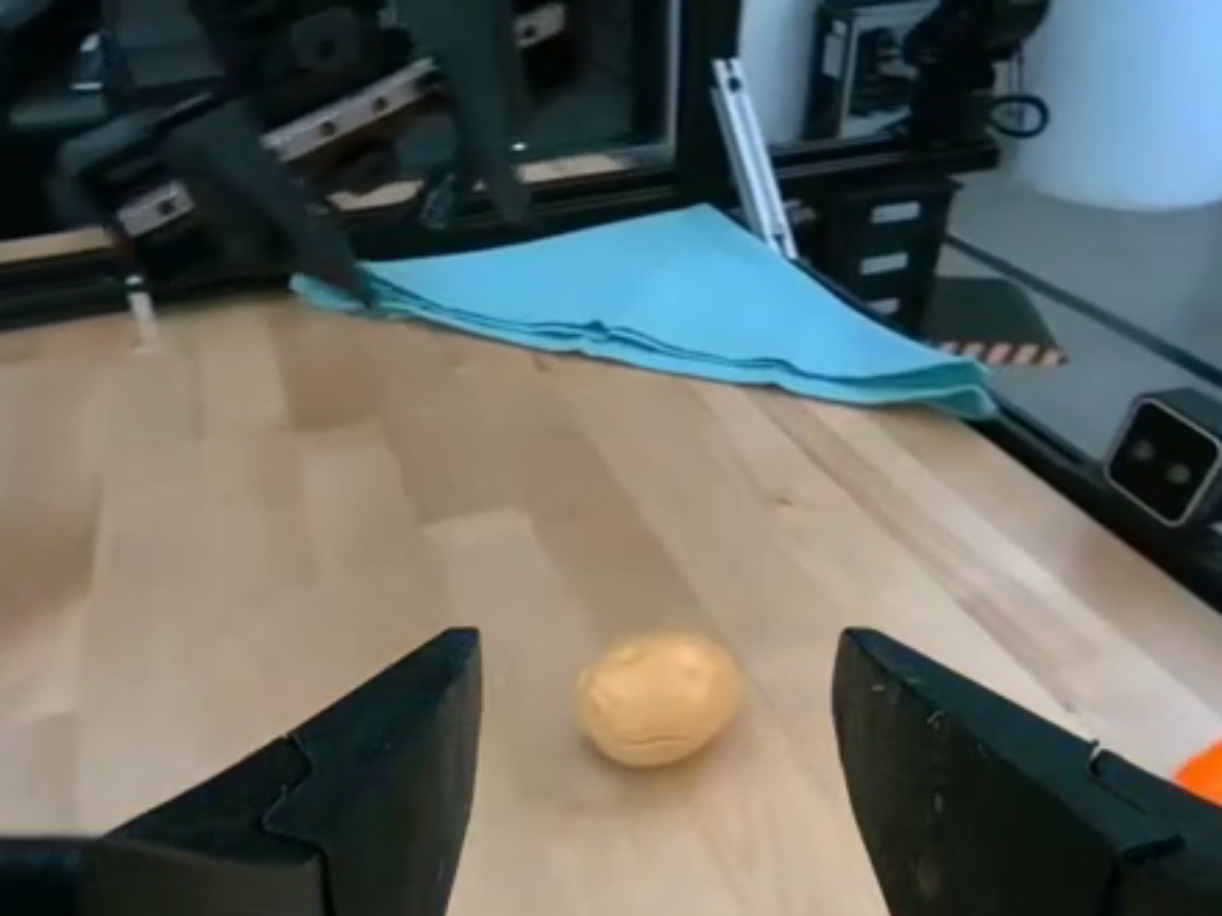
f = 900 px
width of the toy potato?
56 millimetres

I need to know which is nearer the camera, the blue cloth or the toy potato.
the toy potato

